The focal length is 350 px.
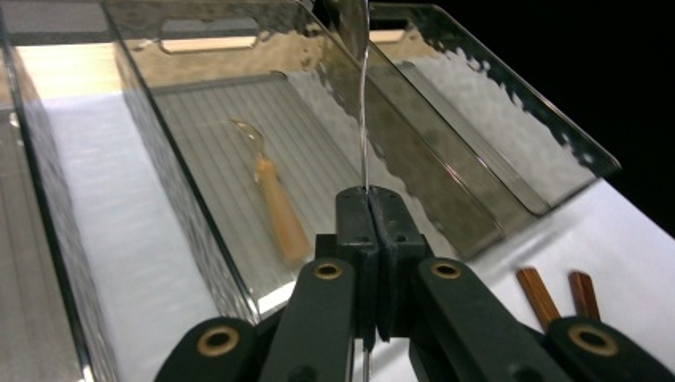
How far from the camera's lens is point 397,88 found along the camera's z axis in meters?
0.28

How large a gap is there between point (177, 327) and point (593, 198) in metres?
0.44

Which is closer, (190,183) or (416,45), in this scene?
(190,183)

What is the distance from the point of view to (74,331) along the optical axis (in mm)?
113

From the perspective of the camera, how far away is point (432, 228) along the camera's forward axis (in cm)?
24.9

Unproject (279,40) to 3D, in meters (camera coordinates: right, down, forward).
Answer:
(-0.054, -0.143, 0.327)

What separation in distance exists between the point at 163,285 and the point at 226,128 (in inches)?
5.51

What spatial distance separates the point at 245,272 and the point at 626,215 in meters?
0.43

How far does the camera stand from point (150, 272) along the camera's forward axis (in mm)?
203

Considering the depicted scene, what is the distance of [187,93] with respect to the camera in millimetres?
300

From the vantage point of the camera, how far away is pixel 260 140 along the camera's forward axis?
0.29 metres

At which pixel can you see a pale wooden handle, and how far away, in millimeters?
[274,194], 256 millimeters

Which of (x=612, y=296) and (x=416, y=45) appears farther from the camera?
(x=416, y=45)

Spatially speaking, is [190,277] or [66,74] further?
[66,74]

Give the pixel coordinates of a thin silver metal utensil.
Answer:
(363, 104)

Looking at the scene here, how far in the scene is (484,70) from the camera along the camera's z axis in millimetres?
378

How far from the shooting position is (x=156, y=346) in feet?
0.60

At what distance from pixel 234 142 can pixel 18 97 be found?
139 mm

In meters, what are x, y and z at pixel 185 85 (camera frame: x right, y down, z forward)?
(-0.134, -0.094, 0.306)
